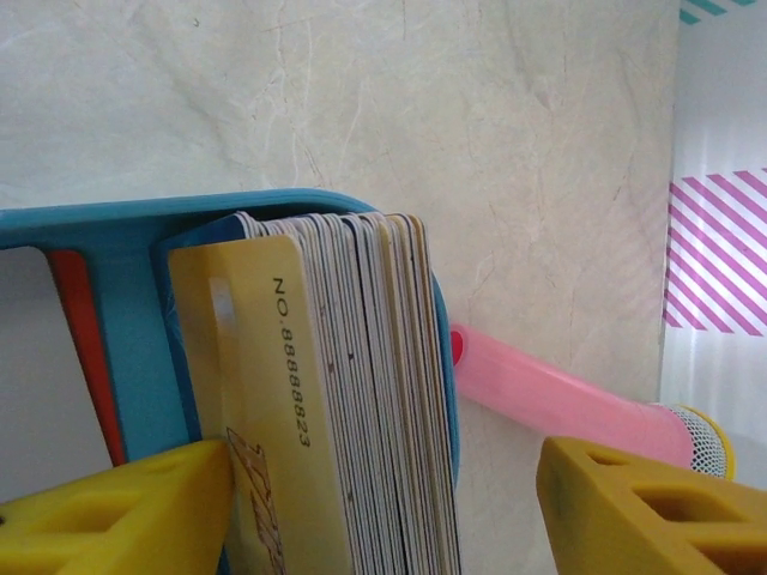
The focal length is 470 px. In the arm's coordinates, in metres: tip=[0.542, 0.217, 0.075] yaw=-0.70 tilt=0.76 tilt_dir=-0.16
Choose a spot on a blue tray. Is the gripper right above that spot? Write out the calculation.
Blue tray: pixel (126, 326)
Spot straight below the gripper: (385, 466)
Offset right in the picture ≈ -0.036 m
Offset up in the picture ≈ 0.026 m
Picture right, in the arm's axes = (cos(yaw), sin(yaw)) = (cos(-0.70), sin(-0.70)) = (0.765, -0.644)
Picture up, in the arm's axes = (-sin(yaw), cos(yaw)) = (0.644, 0.765)
Move = offset right × picture right + offset up × picture up = -0.036 × (0.765, -0.644) + 0.026 × (0.644, 0.765) = (-0.011, 0.043) m
Target = tip + move = (0.542, 0.217) + (-0.011, 0.043) = (0.531, 0.260) m
Distance to move = √((-0.011)² + 0.043²) = 0.044 m
Lined up (within 0.02 m)? 0.044 ≥ 0.02, so no
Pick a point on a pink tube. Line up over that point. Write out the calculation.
Pink tube: pixel (547, 400)
Spot straight below the gripper: (385, 466)
Offset right in the picture ≈ 0.103 m
Offset up in the picture ≈ -0.017 m, ignoring height (the point only appears above the landing spot because of the viewpoint)
Picture right, in the arm's axes = (cos(yaw), sin(yaw)) = (cos(-0.70), sin(-0.70)) = (0.765, -0.644)
Picture up, in the arm's axes = (-sin(yaw), cos(yaw)) = (0.644, 0.765)
Move = offset right × picture right + offset up × picture up = 0.103 × (0.765, -0.644) + (-0.017) × (0.644, 0.765) = (0.068, -0.079) m
Target = tip + move = (0.542, 0.217) + (0.068, -0.079) = (0.610, 0.138) m
Distance to move = √(0.068² + (-0.079)²) = 0.104 m
Lined up before moving (within 0.02 m)? 0.104 ≥ 0.02, so no
